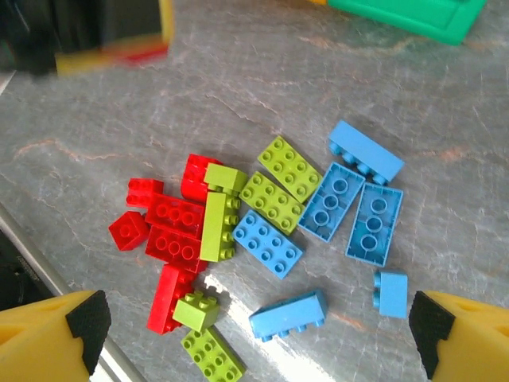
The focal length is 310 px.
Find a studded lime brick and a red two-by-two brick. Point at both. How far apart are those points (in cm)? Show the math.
Studded lime brick: pixel (285, 163), depth ~ 30.0 cm
Red two-by-two brick: pixel (193, 187), depth ~ 31.5 cm
Difference in the image plane ~ 9.4 cm
Depth difference = 31.5 - 30.0 = 1.5 cm
Total distance = sqrt(difference in the image plane**2 + depth difference**2) = sqrt(9.4**2 + 1.5**2) = 9.5 cm
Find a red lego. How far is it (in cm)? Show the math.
Position in the image: (130, 230)
Edge pixels: (114, 239), (144, 222)
Size in the image = sqrt((144 - 114)**2 + (239 - 222)**2) = 34 px
Physical size ~ 3.8 cm
Distance from the camera = focal length * physical size / size in the image = 310 * 3.8 / 34 = 34.6 cm
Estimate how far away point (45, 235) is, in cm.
39.6
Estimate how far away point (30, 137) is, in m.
0.428
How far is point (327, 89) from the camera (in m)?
0.306
